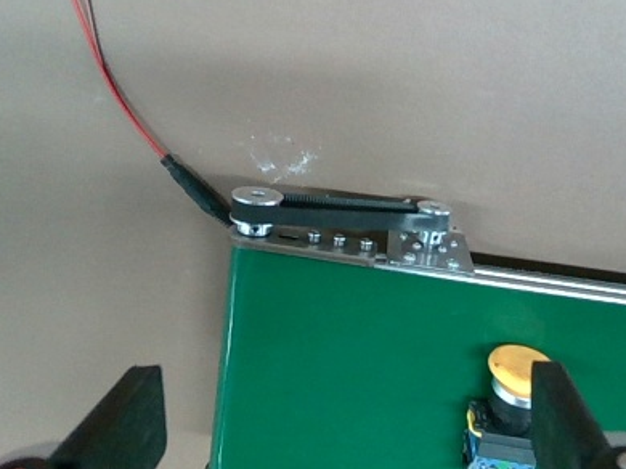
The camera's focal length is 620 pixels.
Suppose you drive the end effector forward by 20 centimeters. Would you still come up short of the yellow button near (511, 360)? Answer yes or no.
No.

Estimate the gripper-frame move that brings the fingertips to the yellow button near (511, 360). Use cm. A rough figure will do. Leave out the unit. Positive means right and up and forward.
(+8, -7, +17)

